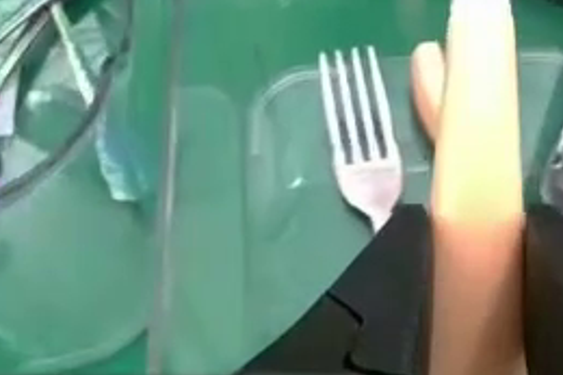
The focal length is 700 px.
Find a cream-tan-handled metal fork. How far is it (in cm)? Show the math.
Pixel: (367, 159)
Opposite edges: (331, 145), (393, 134)
Apparent size = √((393 - 331)² + (145 - 134)²) = 63 px
Actual size ≈ 2.4 cm
Depth = focal length · actual size / apparent size = 700 · 2.4 / 63 = 26.7 cm
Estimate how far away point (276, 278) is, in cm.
23.4
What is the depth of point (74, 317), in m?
0.224
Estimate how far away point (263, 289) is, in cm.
23.2
